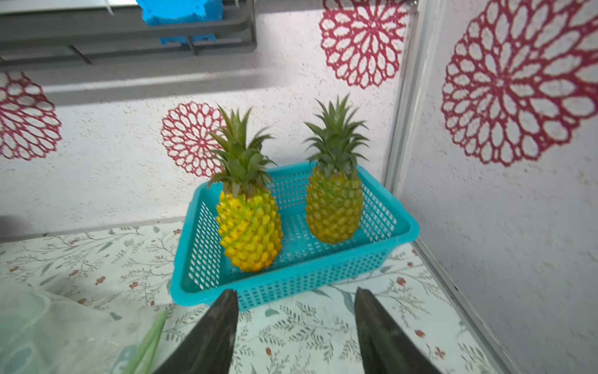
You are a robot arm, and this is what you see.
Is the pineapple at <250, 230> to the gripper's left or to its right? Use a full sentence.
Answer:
With the gripper as reference, the pineapple at <250, 230> sits to the left.
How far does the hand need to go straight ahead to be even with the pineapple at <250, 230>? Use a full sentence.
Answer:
The approach-axis offset between the TCP and the pineapple at <250, 230> is 0.20 meters.
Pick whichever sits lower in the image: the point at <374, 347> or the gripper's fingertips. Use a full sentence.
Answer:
The point at <374, 347> is lower in the image.
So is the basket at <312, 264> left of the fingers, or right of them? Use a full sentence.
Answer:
To center on the basket at <312, 264>, the arm must translate right.
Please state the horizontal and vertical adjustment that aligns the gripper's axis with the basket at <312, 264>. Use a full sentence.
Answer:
Aligning the claw with the basket at <312, 264> in the end effector's frame takes 0.02 meters to the right and 0.12 meters down.
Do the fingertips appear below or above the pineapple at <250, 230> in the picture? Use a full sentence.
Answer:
The fingertips appear below the pineapple at <250, 230> in the picture.
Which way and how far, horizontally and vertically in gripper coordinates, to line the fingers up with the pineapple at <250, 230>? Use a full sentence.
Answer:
The in-plane displacement from the gripper axis to the pineapple at <250, 230> amounts to 0.07 meters to the left and 0.12 meters down.
